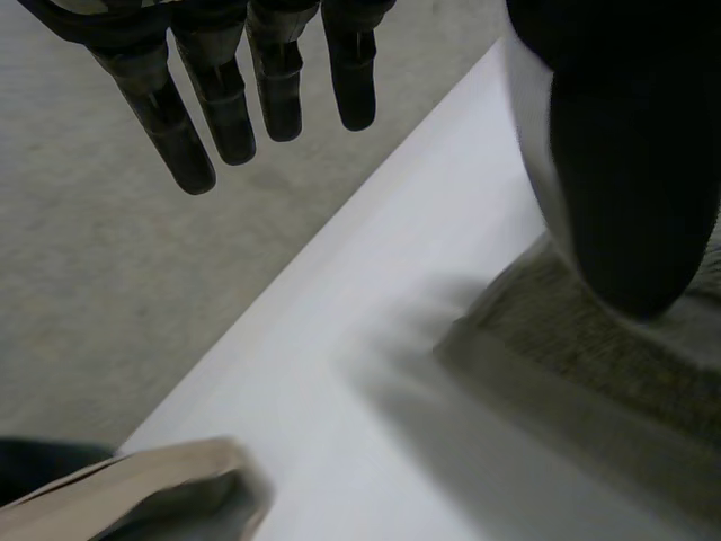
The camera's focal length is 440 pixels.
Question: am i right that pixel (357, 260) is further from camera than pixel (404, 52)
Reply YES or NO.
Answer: NO

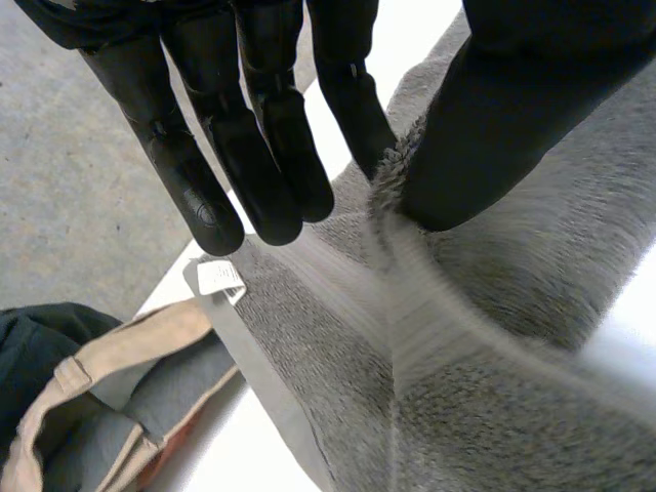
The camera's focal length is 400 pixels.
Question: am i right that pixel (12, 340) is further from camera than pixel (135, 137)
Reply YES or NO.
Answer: NO

